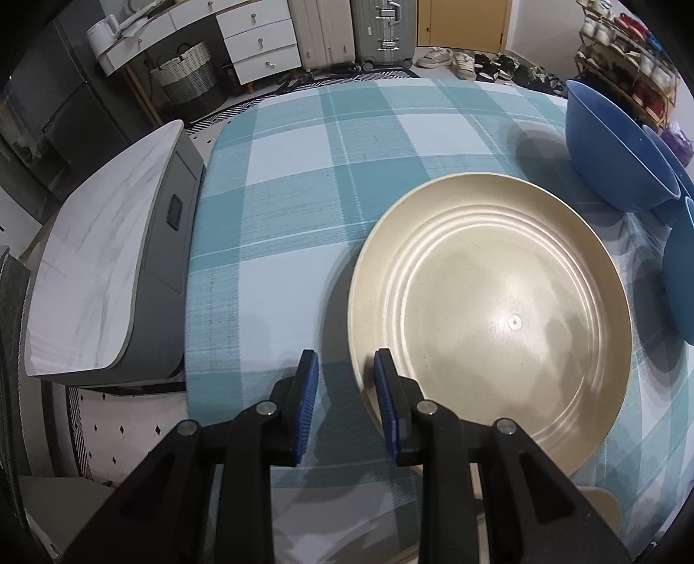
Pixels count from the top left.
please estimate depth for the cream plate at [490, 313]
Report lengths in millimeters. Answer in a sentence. The cream plate at [490, 313] appears at a camera distance of 140 millimeters.
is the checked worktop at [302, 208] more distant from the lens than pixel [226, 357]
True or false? True.
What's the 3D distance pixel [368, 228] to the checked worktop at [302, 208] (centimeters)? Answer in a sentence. The Euclidean distance from pixel [368, 228] to the checked worktop at [302, 208] measures 5.2 centimeters.
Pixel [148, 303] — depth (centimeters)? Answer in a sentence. In this image, the depth of pixel [148, 303] is roughly 31.1 centimeters.
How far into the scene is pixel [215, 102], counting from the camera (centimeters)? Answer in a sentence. The camera is separated from pixel [215, 102] by 108.8 centimeters.
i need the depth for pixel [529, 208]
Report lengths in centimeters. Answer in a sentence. From the lens, pixel [529, 208] is about 15.4 centimeters away.
